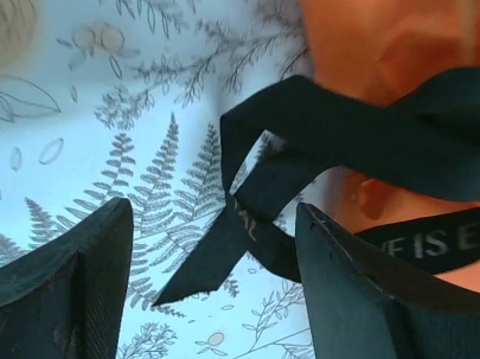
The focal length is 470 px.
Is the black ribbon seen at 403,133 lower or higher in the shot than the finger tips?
The black ribbon seen at 403,133 is higher in the shot.
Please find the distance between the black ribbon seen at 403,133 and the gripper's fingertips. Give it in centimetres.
The black ribbon seen at 403,133 is 6 cm away.
